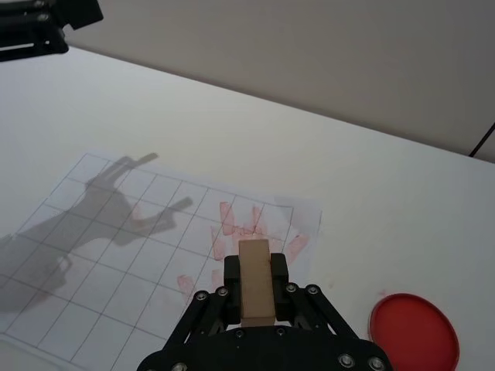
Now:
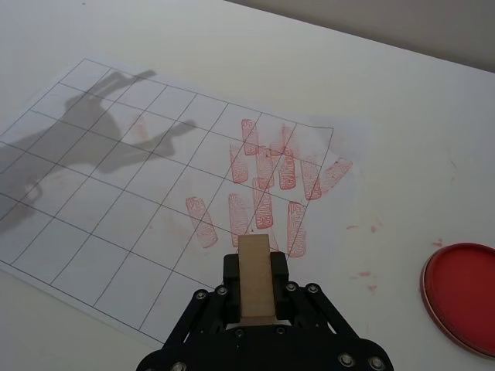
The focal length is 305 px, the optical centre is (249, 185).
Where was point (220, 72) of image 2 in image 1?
[200, 159]
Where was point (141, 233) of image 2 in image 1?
[143, 310]
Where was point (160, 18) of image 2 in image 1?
[148, 110]
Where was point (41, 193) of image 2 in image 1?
[57, 281]
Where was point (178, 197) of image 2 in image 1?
[171, 276]
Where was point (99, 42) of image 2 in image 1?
[97, 136]
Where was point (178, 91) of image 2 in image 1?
[166, 180]
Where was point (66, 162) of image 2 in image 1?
[77, 251]
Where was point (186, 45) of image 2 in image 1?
[170, 136]
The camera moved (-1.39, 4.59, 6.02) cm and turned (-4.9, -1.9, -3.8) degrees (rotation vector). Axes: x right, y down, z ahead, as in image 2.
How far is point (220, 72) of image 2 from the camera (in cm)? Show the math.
Match in image 1: (200, 159)
Lens distortion: small
With the camera's turn undone = (200, 159) rotated by (4.9, 1.9, 3.8) degrees = (213, 130)
Parallax in y = 130 - 72 = 58 px
Pixels from centre = 130 - 185 = -55 px
Depth = (focal length · move down - pixels from centre · move ahead) / parallax = (305 · 4.59 - (-55) · 6.02) / 58 = (1399.95 - (-331.1)) / 58 = 1731.05 / 58 = 29.8 cm
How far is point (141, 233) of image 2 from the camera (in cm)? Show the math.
Match in image 1: (143, 310)
Lens distortion: small
With the camera's turn undone = (143, 310) rotated by (4.9, 1.9, 3.8) degrees = (150, 273)
Parallax in y = 273 - 233 = 40 px
Pixels from centre = 273 - 185 = 88 px
Depth = (focal length · move down - pixels from centre · move ahead) / parallax = (305 · 4.59 - 88 · 6.02) / 40 = (1399.95 - 529.76) / 40 = 870.19 / 40 = 21.8 cm
